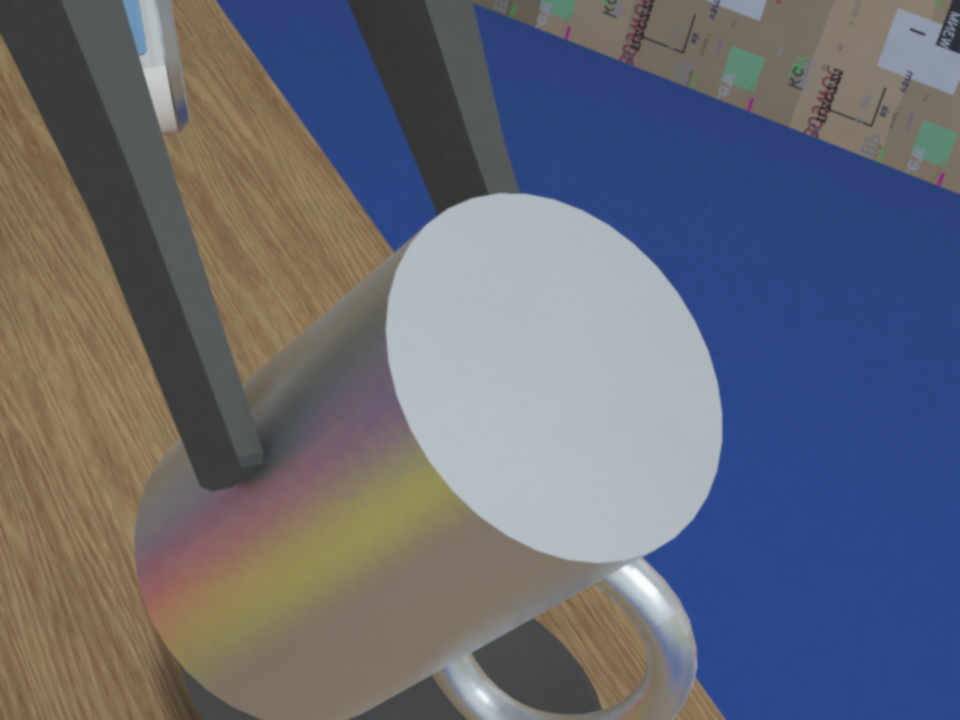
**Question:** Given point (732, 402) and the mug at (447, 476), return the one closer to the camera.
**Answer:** the mug at (447, 476)

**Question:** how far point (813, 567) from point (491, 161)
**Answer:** 2.16 m

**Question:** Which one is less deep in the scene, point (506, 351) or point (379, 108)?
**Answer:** point (506, 351)

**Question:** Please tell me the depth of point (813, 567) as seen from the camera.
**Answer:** 2.60 m

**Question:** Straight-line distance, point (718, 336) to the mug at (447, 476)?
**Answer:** 2.67 m

